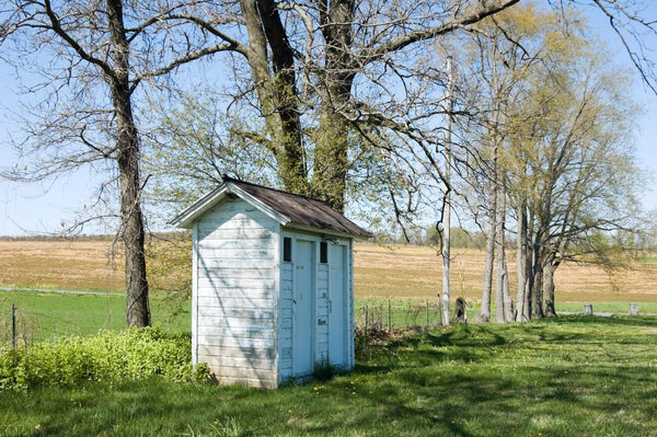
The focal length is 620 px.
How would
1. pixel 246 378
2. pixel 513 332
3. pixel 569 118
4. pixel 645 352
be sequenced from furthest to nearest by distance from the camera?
pixel 569 118 → pixel 513 332 → pixel 645 352 → pixel 246 378

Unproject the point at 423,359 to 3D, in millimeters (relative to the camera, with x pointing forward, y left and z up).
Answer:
(12703, -1941, -2895)

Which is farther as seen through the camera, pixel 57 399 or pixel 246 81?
pixel 246 81

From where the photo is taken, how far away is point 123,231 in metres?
13.1

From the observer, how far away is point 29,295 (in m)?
40.7

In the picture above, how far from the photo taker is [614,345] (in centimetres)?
1709

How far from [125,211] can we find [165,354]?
4.19 metres

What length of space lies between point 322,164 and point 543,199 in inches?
762

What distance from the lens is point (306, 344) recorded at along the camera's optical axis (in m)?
10.3

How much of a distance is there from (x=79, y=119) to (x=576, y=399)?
10.8 meters

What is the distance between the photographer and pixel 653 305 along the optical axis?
5531 centimetres

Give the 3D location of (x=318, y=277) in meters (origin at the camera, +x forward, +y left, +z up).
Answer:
(10.77, 0.18, -1.03)

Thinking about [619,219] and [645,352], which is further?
[619,219]

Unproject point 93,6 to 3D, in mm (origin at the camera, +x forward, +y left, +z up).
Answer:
(12844, 4868, 4402)

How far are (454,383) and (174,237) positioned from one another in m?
7.93

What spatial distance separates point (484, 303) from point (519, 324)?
15.0 feet

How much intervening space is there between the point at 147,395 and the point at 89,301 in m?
32.8

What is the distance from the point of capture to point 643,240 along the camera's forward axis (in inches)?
1265

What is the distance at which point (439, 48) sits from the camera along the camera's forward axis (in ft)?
81.8

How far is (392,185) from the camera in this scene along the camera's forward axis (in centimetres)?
1523

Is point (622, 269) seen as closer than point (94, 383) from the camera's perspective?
No

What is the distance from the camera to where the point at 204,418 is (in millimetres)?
7066

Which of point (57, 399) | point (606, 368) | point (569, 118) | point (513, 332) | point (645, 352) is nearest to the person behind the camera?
point (57, 399)
